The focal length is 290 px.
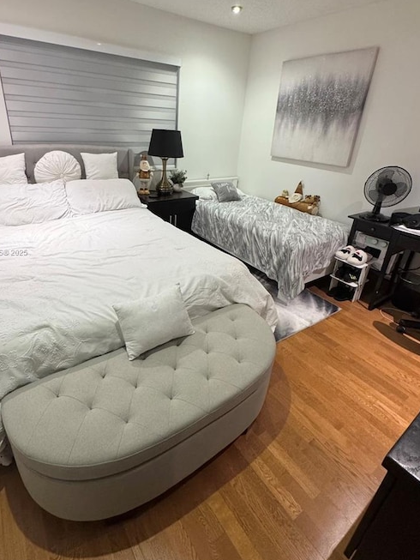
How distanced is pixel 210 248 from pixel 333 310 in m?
1.35

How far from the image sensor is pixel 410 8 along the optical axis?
92.2 inches

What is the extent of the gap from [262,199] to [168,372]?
3075mm

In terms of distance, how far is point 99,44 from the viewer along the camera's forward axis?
2514mm

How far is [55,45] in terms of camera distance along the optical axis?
2.37 meters

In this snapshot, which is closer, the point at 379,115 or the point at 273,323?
the point at 273,323

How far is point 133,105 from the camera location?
299 cm

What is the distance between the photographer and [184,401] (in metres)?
1.18

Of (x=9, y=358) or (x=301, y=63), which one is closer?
(x=9, y=358)

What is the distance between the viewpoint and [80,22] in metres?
2.40

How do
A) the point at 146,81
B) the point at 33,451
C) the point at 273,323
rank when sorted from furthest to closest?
the point at 146,81 > the point at 273,323 > the point at 33,451

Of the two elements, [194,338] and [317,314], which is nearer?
[194,338]

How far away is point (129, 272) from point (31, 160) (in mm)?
1843

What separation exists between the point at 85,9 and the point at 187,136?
159 cm

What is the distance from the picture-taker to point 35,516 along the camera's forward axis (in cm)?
122

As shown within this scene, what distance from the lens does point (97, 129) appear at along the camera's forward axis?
9.47ft

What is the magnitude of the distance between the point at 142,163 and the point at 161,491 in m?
2.89

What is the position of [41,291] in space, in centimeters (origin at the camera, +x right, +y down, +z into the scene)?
(-86, 5, 142)

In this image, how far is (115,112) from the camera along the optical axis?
2.91 metres

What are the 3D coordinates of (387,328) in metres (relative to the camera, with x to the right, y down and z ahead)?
(1.42, 0.37, 2.52)

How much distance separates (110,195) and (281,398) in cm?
213

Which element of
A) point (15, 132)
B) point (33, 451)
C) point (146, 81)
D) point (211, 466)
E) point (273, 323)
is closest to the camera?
point (33, 451)

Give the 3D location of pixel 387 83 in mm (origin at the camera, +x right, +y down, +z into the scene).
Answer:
(1617, -1821, 2641)
